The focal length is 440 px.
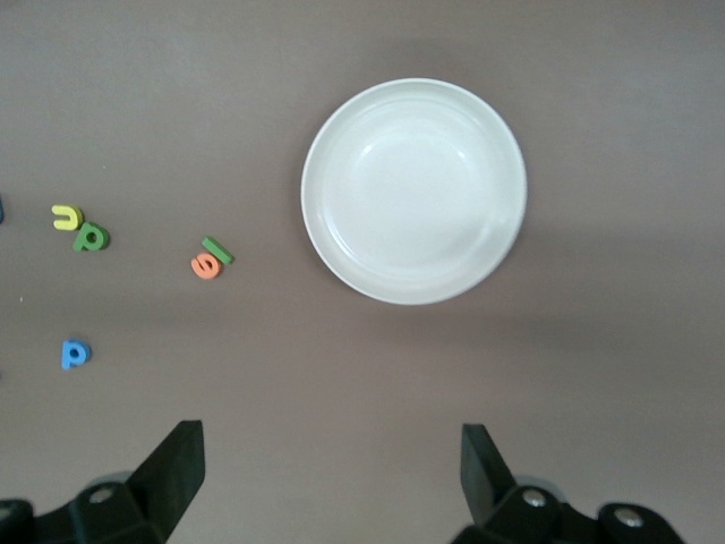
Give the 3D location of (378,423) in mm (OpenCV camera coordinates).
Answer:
(15, 164, 482)

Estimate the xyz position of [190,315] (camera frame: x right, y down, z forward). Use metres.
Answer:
(-0.181, 0.043, 0.453)

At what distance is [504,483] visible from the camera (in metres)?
0.114

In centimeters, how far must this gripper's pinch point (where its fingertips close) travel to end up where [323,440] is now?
35.2

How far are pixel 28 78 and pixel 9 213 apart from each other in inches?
5.15

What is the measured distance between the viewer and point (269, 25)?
375 mm

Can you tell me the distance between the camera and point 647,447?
0.479 metres

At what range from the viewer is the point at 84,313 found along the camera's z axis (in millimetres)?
456

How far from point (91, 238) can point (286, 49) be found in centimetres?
26.3

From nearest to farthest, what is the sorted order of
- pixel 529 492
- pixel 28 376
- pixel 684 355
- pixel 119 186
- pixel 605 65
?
pixel 529 492
pixel 605 65
pixel 119 186
pixel 684 355
pixel 28 376

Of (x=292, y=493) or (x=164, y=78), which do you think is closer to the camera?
(x=164, y=78)

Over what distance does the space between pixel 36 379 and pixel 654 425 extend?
679 millimetres

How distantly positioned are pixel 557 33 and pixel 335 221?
0.251 m

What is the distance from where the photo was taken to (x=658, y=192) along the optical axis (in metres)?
0.404

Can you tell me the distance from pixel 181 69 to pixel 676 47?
1.408ft

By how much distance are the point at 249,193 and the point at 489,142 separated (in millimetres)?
225

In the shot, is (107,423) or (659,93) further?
(107,423)

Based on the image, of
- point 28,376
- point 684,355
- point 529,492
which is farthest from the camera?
point 28,376

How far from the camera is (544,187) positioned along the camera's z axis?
40.6cm

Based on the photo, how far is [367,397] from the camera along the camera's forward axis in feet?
1.553

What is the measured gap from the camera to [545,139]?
1.294 feet

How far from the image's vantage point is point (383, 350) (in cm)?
45.8

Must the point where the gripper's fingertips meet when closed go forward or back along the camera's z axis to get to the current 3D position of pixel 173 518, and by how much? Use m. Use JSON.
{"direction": "back", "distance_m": 0.037}

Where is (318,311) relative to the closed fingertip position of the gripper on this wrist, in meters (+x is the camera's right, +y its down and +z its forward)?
(-0.037, -0.022, 0.284)

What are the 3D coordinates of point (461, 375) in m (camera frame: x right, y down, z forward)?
(0.102, 0.108, 0.462)

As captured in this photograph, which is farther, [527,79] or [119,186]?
[119,186]

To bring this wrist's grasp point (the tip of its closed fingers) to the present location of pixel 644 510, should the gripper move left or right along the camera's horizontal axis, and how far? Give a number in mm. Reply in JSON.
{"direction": "right", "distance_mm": 73}
